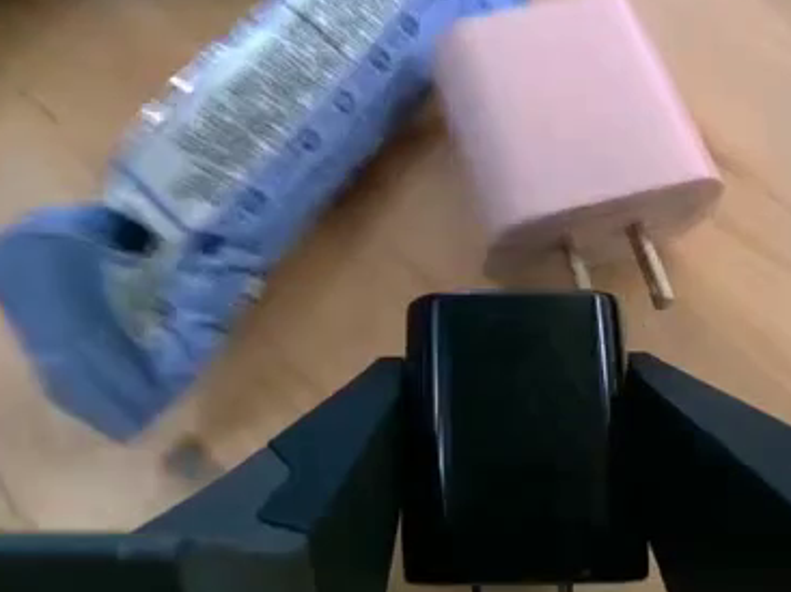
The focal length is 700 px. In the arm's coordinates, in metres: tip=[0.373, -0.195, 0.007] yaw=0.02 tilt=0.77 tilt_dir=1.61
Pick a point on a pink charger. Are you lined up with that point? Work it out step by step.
Pink charger: at (578, 125)
Spot straight below the gripper: (523, 386)
Offset right in the picture ~ 0.010 m
Offset up in the picture ~ 0.041 m
Picture right, in the arm's axes = (cos(yaw), sin(yaw)) = (cos(0.02), sin(0.02)) = (1.000, 0.020)
Picture up, in the arm's axes = (-sin(yaw), cos(yaw)) = (-0.020, 1.000)
Move = offset right * picture right + offset up * picture up = 0.010 * (1.000, 0.020) + 0.041 * (-0.020, 1.000) = (0.009, 0.041) m
New position = tip + move = (0.373, -0.195) + (0.009, 0.041) = (0.382, -0.154) m
Distance to move = sqrt(0.009**2 + 0.041**2) = 0.042 m
Lined up (within 0.02 m)? 0.042 >= 0.02, so no
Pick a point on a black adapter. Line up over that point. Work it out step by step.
Black adapter: at (516, 397)
Spot straight below the gripper: (523, 386)
Offset right in the picture ~ -0.002 m
Offset up in the picture ~ -0.006 m
Picture right, in the arm's axes = (cos(yaw), sin(yaw)) = (cos(0.02), sin(0.02)) = (1.000, 0.020)
Picture up, in the arm's axes = (-sin(yaw), cos(yaw)) = (-0.020, 1.000)
Move = offset right * picture right + offset up * picture up = -0.002 * (1.000, 0.020) + (-0.006) * (-0.020, 1.000) = (-0.002, -0.006) m
New position = tip + move = (0.373, -0.195) + (-0.002, -0.006) = (0.371, -0.201) m
Distance to move = sqrt((-0.002)**2 + (-0.006)**2) = 0.006 m
Lined up before the move (within 0.02 m)? 0.006 < 0.02, so yes
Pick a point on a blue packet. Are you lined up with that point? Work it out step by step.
Blue packet: at (248, 117)
Spot straight below the gripper: (523, 386)
Offset right in the picture ~ -0.045 m
Offset up in the picture ~ 0.044 m
Picture right, in the arm's axes = (cos(yaw), sin(yaw)) = (cos(0.02), sin(0.02)) = (1.000, 0.020)
Picture up, in the arm's axes = (-sin(yaw), cos(yaw)) = (-0.020, 1.000)
Move = offset right * picture right + offset up * picture up = -0.045 * (1.000, 0.020) + 0.044 * (-0.020, 1.000) = (-0.046, 0.043) m
New position = tip + move = (0.373, -0.195) + (-0.046, 0.043) = (0.327, -0.152) m
Distance to move = sqrt((-0.046)**2 + 0.043**2) = 0.063 m
Lined up (within 0.02 m)? 0.063 >= 0.02, so no
